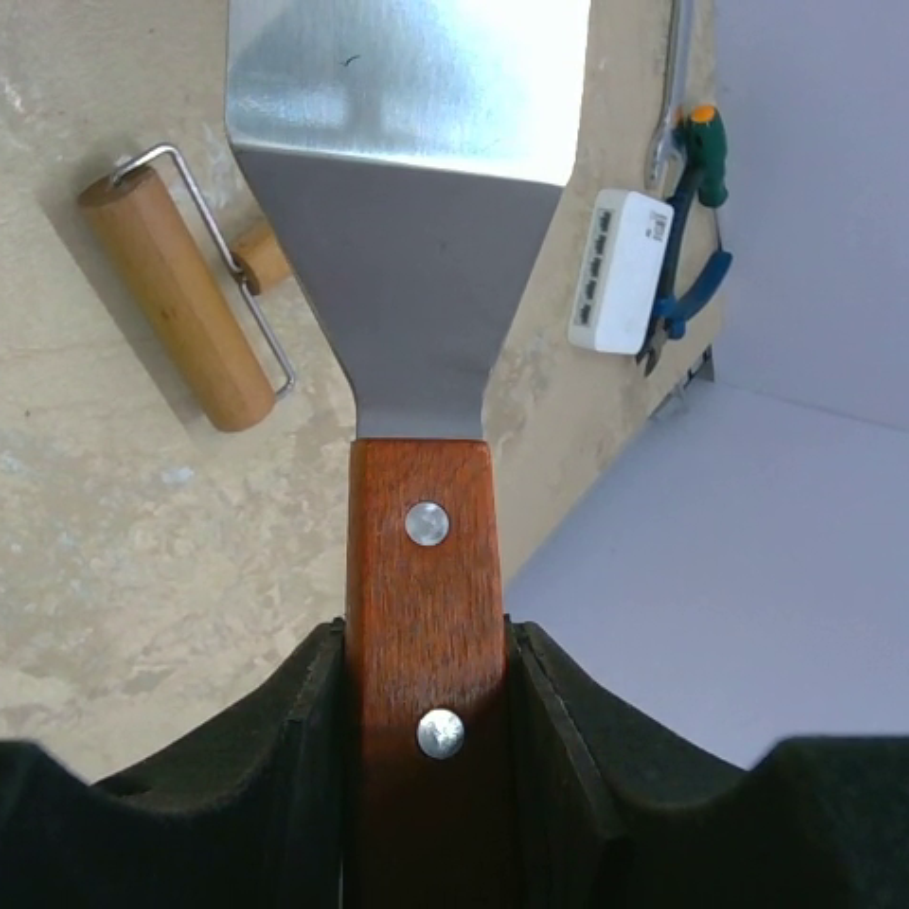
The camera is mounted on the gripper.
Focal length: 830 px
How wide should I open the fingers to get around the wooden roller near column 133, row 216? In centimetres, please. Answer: It measures about 2.8cm.
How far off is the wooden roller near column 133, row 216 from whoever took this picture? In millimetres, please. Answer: Looks like 275mm.
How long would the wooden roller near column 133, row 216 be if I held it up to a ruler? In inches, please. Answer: Looks like 4.2in.
